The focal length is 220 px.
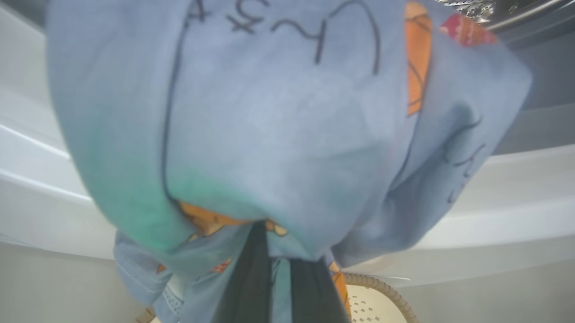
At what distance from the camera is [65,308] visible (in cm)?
24.3

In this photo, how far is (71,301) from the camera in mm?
248

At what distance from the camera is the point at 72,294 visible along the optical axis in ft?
0.83
